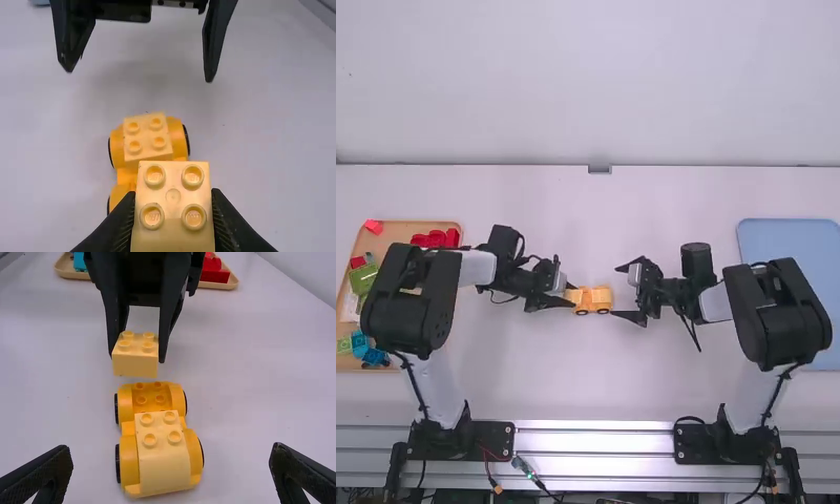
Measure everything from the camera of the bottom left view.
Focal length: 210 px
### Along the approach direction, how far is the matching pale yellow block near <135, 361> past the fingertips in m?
Approx. 0.064 m.

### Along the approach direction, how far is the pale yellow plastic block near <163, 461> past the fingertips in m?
Approx. 0.021 m.

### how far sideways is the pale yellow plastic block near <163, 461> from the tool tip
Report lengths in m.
From here, 0.004 m to the left.

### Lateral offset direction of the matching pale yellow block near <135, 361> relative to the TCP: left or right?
I'd say left.

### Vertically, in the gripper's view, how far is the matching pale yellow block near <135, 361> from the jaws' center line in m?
Moving 0.022 m up aligns it.

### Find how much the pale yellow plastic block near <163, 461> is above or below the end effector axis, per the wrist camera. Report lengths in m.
0.027 m down relative to the gripper axis.

